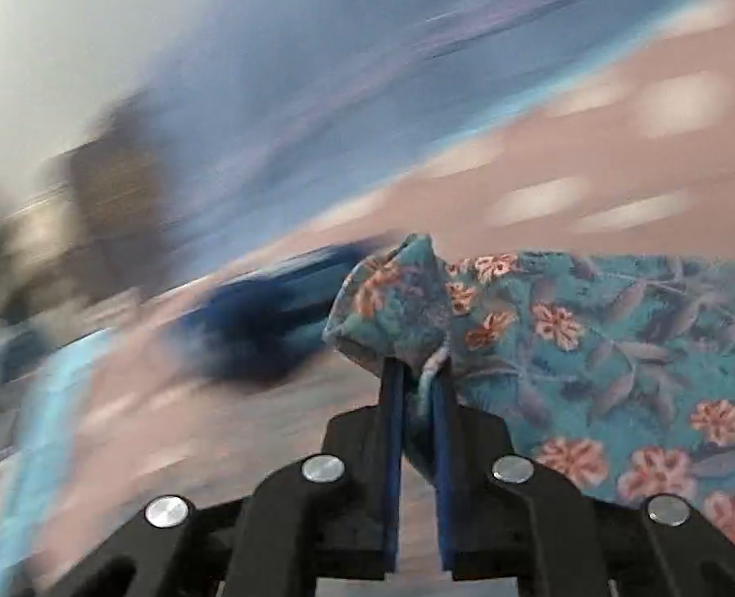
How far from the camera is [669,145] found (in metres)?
0.417

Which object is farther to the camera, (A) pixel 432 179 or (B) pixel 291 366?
(A) pixel 432 179

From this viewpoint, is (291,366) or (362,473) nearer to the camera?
(362,473)

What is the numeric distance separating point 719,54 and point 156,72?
3.926 feet

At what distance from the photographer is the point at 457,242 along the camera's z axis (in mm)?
583

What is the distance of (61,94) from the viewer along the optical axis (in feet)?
4.173

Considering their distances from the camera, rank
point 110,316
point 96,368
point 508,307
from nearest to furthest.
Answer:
point 508,307
point 96,368
point 110,316

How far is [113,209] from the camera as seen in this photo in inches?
49.34

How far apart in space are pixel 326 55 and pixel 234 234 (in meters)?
0.429

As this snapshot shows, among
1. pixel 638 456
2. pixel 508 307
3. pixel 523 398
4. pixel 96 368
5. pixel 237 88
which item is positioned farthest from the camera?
pixel 237 88

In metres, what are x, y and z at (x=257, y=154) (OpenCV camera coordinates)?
(-0.234, -0.297, 1.009)

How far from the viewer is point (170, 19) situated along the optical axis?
1.066 metres

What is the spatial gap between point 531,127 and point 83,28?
1.280 meters

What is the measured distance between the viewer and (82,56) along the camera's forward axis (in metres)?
1.178

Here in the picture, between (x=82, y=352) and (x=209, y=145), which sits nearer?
(x=82, y=352)

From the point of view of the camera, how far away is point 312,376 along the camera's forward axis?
16.69 inches

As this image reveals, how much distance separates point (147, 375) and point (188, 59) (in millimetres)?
739

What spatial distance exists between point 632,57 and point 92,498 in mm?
977

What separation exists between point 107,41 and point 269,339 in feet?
3.901

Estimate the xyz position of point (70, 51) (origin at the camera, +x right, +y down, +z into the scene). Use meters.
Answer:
(-0.912, -0.698, 1.177)

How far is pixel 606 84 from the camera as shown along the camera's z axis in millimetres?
558

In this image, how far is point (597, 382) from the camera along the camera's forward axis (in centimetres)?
12.1

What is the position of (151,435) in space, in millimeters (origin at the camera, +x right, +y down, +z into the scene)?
(-274, 177, 579)
